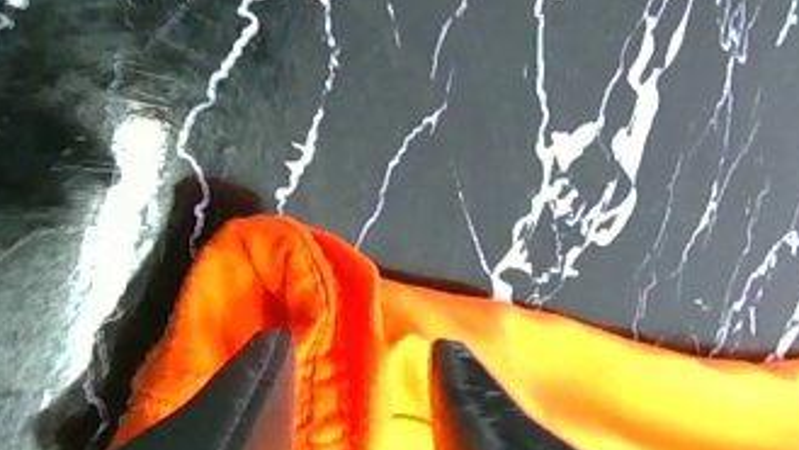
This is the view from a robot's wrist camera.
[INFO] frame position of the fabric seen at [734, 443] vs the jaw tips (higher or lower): lower
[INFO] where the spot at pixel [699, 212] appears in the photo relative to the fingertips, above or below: above
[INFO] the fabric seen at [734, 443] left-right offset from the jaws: 5.7 in right
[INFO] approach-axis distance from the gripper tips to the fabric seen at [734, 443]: 3.8 in
